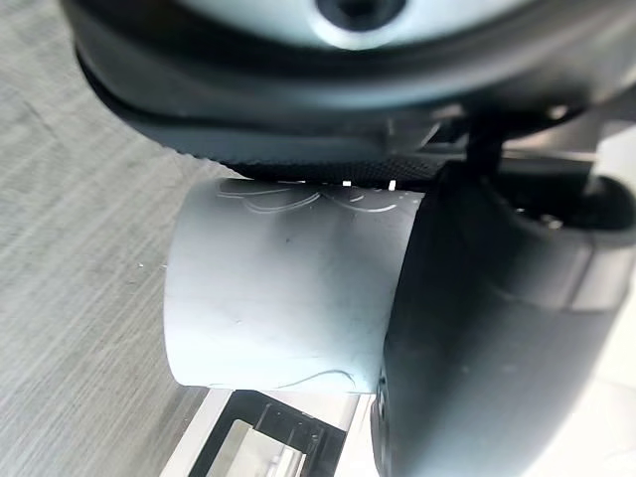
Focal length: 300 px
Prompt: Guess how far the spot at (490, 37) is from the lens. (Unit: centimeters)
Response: Roughly 3.9 cm.

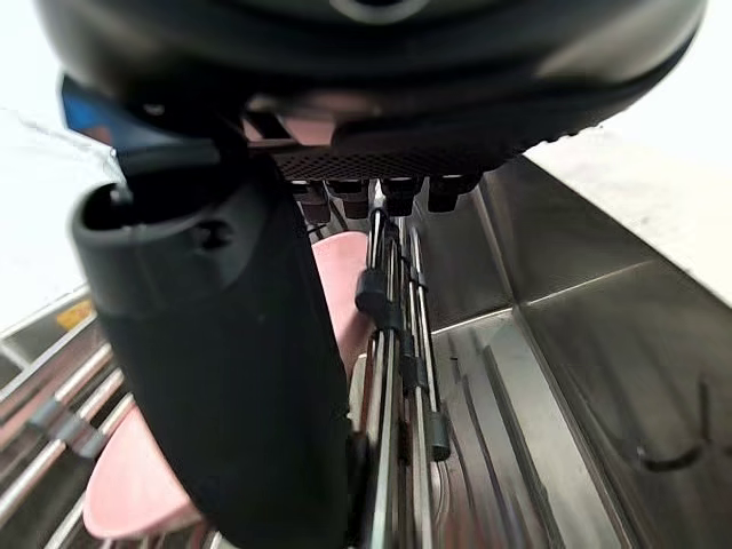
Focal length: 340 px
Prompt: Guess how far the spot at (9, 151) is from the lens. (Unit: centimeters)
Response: Roughly 42.2 cm.

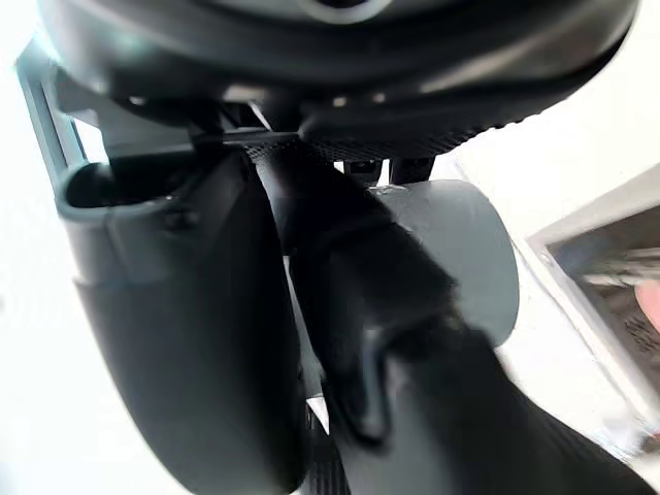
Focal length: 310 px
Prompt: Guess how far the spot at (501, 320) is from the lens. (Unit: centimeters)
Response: Roughly 9.0 cm.

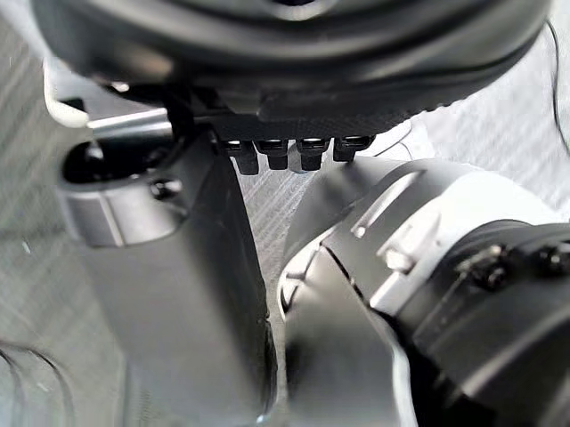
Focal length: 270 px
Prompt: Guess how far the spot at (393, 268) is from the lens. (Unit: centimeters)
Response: Roughly 8.0 cm.

